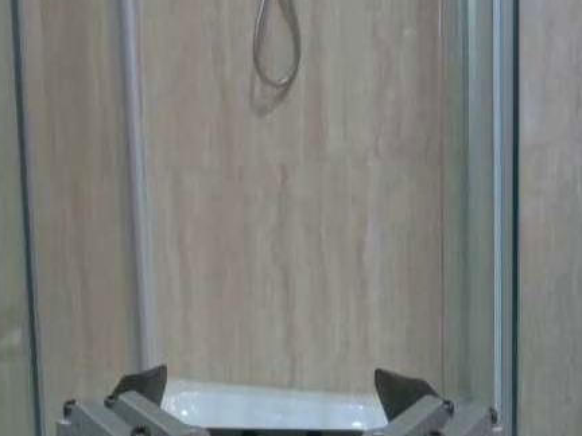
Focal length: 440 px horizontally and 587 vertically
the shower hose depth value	118 cm
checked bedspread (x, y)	no checked bedspread in this image
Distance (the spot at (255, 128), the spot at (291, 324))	41 cm
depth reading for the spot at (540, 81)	107 cm
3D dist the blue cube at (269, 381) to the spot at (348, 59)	not in frame
